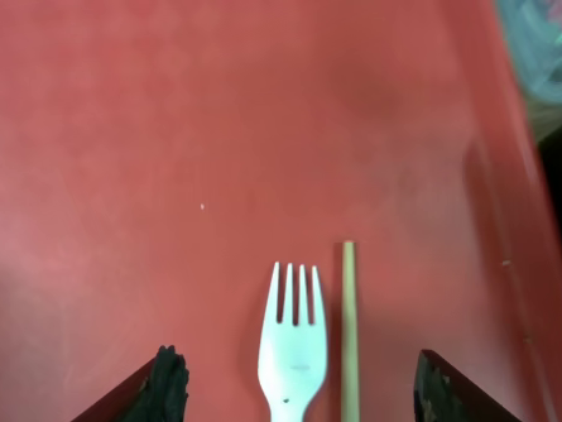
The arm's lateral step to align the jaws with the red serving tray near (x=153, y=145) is 5.8 cm left.
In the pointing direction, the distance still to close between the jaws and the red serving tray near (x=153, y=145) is 8.8 cm.
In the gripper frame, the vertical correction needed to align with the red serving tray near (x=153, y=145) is 3.0 cm up.
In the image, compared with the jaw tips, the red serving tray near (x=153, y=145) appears higher.
